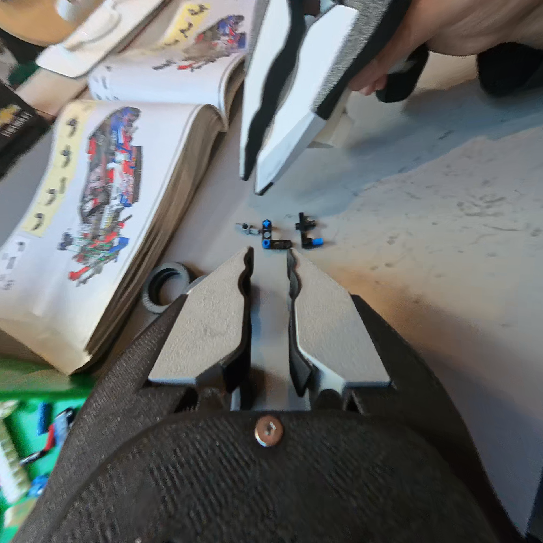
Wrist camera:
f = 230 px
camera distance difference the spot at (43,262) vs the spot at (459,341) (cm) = 8.4
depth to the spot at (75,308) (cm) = 18.3
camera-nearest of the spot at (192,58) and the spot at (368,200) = spot at (368,200)
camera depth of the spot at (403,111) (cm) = 20.3
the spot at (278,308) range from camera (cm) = 16.7
